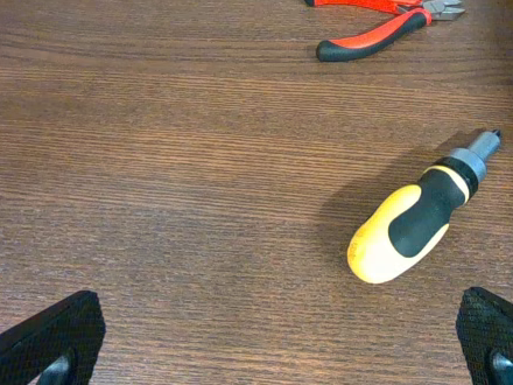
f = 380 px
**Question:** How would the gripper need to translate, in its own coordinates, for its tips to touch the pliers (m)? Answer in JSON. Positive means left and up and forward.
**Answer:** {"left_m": -0.090, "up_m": 0.060, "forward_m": 0.204}

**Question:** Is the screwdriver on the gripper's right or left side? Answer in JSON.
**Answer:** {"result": "right"}

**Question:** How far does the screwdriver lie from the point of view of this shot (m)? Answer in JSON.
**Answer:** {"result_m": 0.163}

